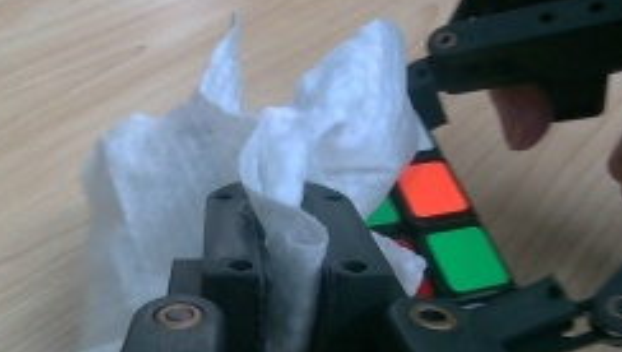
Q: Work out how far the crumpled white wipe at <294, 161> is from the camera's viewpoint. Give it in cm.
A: 9.4 centimetres
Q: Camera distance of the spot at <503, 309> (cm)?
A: 12.3 centimetres
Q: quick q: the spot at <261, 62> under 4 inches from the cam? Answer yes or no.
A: No
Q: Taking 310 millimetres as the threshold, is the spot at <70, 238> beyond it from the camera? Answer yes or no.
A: No
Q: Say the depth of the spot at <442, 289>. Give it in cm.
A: 12.2 centimetres
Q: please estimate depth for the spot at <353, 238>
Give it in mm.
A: 84 millimetres
